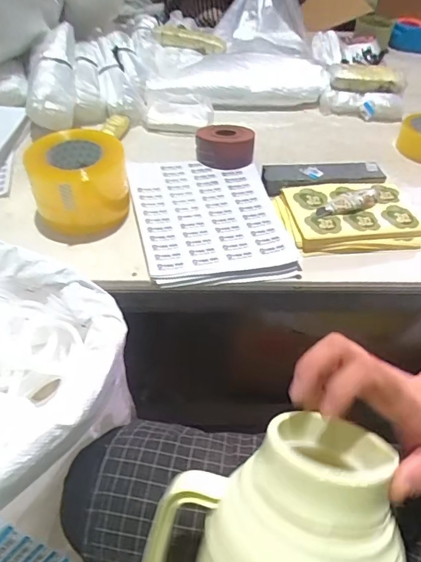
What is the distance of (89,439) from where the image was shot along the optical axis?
44.8 cm

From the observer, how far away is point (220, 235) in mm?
622

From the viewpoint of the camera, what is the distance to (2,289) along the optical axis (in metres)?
0.49

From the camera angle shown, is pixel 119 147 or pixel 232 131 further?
pixel 232 131

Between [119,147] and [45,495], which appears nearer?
[45,495]

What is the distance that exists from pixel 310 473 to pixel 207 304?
37.7cm

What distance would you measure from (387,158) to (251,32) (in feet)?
2.03

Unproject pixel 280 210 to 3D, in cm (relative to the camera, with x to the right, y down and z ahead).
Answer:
(11.2, -11.3, 69.8)

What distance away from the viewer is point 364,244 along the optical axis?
626mm

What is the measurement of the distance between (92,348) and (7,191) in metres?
0.40

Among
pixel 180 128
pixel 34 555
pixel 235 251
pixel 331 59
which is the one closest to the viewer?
pixel 34 555

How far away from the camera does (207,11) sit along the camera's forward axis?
131.3 cm

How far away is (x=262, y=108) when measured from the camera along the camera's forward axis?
0.93 meters

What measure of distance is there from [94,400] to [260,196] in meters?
0.42

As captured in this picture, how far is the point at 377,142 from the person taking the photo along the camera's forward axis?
0.88 metres

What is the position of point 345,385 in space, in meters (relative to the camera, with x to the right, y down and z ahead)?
(0.087, 0.067, 0.280)

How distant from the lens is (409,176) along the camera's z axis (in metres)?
0.76

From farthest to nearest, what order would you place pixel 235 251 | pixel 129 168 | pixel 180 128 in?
pixel 180 128 > pixel 129 168 > pixel 235 251

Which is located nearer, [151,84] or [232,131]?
[232,131]

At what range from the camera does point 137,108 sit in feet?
2.86

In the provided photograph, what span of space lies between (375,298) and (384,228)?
104 millimetres

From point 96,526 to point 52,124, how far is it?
68.9 centimetres

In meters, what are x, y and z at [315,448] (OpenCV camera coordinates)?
(0.076, 0.121, 0.313)
